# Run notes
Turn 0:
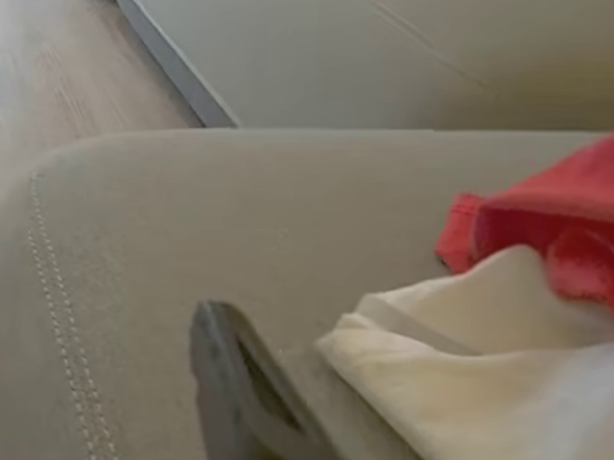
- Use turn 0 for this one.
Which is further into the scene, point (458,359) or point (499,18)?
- point (499,18)
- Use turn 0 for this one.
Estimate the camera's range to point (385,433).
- 299 millimetres
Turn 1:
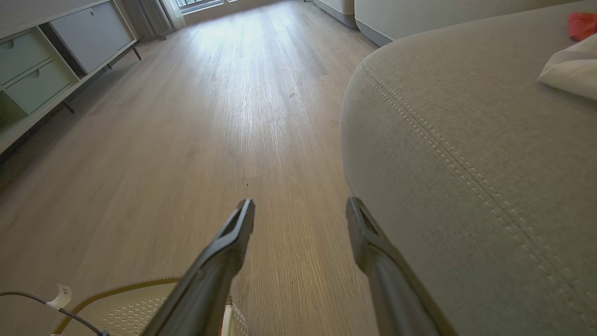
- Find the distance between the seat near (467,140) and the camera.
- 180 millimetres
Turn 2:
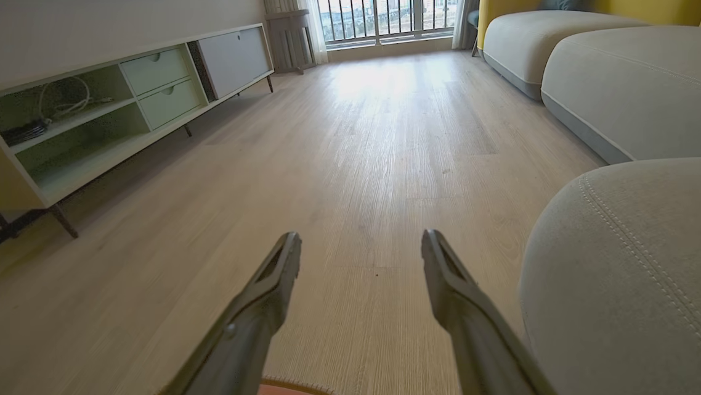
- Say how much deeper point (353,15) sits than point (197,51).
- 1539 millimetres
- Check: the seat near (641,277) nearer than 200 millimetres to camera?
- no
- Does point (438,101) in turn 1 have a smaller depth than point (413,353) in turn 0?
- yes
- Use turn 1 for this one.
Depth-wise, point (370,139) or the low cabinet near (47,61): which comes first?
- point (370,139)
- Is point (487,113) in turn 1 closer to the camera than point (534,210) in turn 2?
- yes
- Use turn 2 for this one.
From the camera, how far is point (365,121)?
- 1602 millimetres
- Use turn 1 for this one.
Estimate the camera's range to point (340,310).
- 413 millimetres
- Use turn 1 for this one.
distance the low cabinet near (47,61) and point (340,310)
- 1809 millimetres
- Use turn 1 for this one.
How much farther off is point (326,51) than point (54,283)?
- 752 millimetres
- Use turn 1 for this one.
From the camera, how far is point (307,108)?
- 914 millimetres
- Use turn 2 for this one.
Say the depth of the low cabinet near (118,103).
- 1194 millimetres
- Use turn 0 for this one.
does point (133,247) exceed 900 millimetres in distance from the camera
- no
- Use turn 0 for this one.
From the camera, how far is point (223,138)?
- 478 millimetres
